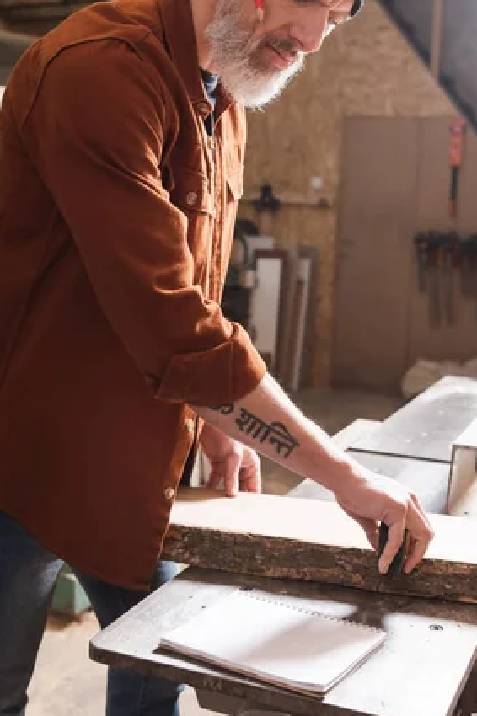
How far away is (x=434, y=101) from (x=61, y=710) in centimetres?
448

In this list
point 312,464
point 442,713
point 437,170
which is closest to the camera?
point 442,713

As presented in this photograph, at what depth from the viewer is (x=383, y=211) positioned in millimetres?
6038

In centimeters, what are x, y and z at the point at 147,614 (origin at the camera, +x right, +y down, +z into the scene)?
(-11, 30, 115)

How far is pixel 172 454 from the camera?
126cm

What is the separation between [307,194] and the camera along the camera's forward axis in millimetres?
6166

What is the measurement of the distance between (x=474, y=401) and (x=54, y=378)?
1674 mm

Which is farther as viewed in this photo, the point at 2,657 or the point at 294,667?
the point at 2,657

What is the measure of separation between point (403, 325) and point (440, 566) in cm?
495

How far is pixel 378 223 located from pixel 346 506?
506cm

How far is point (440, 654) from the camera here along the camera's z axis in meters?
1.07

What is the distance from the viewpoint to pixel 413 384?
18.9 ft

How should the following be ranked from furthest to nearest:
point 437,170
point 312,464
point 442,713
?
point 437,170
point 312,464
point 442,713

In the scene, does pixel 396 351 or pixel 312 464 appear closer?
pixel 312 464

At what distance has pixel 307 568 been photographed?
4.09 ft

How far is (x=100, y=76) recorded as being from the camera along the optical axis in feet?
3.57

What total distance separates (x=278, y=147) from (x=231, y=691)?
5.47 meters

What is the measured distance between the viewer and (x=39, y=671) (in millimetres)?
2509

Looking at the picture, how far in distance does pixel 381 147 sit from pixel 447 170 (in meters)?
0.44

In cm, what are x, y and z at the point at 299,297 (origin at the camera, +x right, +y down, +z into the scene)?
(39, -39, 615)

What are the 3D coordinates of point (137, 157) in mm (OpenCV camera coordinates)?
(-115, -228, 1085)

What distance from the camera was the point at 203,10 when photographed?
4.03ft

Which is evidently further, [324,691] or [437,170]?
[437,170]
